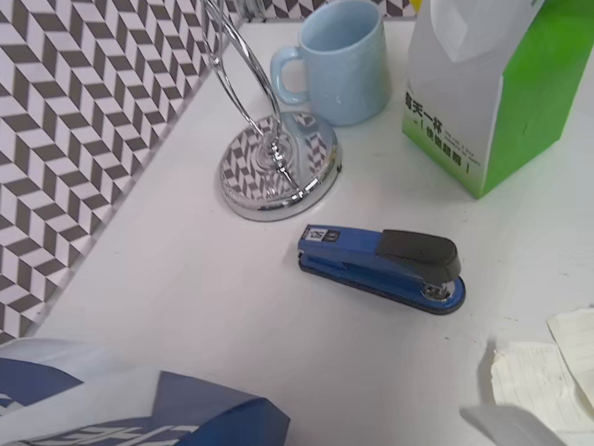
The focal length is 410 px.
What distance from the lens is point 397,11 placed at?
0.666m

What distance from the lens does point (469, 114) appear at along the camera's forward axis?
369 millimetres

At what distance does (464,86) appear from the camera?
1.181 ft

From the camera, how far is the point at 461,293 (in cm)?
35.2

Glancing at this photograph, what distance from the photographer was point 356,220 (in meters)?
0.441

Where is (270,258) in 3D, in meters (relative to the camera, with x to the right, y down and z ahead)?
(-0.028, 0.039, 0.437)

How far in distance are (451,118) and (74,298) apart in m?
0.448

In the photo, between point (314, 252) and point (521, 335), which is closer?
point (521, 335)

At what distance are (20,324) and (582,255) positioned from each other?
58.7 cm

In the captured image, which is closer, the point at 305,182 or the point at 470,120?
the point at 470,120

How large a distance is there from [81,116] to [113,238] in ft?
0.468

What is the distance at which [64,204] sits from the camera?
50.5 centimetres

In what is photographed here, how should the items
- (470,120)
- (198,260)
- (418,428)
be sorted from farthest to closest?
(198,260) > (470,120) > (418,428)

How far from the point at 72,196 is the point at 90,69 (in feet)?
0.477

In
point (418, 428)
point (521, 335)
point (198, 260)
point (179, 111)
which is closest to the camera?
point (418, 428)

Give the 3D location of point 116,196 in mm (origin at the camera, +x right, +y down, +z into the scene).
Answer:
(-251, -29, 571)

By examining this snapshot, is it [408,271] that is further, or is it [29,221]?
[29,221]

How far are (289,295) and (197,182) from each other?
21.3cm

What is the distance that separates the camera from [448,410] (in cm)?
30.7

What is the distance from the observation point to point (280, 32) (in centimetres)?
69.4

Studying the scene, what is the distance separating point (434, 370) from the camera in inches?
12.90

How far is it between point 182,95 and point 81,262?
11.25 inches

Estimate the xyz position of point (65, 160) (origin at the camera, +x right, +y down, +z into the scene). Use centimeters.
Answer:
(-28.0, -6.7, 50.1)
